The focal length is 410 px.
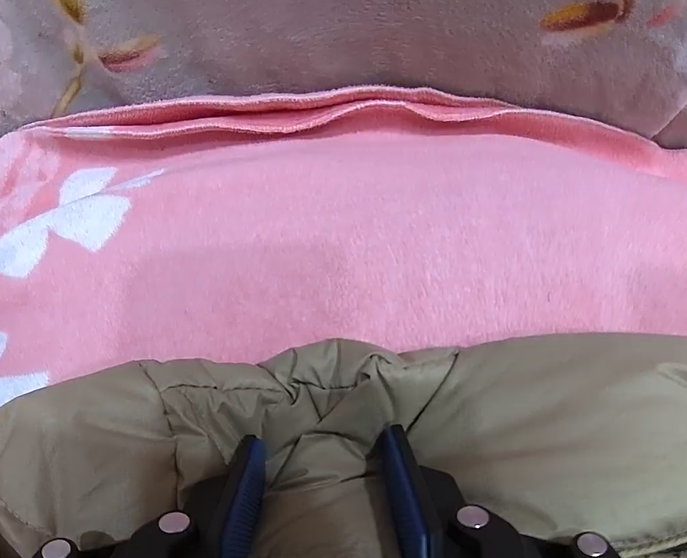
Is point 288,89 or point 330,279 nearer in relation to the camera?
point 330,279

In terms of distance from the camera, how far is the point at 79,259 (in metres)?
0.175

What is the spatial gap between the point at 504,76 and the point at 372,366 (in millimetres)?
187

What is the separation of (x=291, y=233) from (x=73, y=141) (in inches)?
7.81

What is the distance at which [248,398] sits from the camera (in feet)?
0.390

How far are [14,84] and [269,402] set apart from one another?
1.007 feet

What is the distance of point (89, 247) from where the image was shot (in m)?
0.179

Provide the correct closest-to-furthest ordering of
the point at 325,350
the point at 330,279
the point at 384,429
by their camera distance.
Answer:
the point at 384,429 → the point at 325,350 → the point at 330,279

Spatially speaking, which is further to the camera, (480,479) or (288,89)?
(288,89)

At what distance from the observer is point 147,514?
0.084m

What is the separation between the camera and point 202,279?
16.1 centimetres

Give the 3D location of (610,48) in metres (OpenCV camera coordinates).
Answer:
(0.150, -0.137, 0.167)

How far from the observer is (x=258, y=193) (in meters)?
0.194

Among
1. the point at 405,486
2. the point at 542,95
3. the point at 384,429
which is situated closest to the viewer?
the point at 405,486

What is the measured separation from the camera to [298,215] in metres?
0.181

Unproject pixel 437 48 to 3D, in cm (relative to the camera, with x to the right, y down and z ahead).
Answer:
(5.2, -12.7, 19.5)

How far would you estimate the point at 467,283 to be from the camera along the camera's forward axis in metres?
0.147

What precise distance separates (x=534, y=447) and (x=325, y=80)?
0.707 ft

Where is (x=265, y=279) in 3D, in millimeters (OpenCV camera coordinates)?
(-30, 0, 158)

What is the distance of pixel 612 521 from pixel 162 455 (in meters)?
0.122

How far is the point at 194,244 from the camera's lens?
6.85 inches

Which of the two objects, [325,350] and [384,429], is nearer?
[384,429]

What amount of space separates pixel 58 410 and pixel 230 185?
0.140 meters
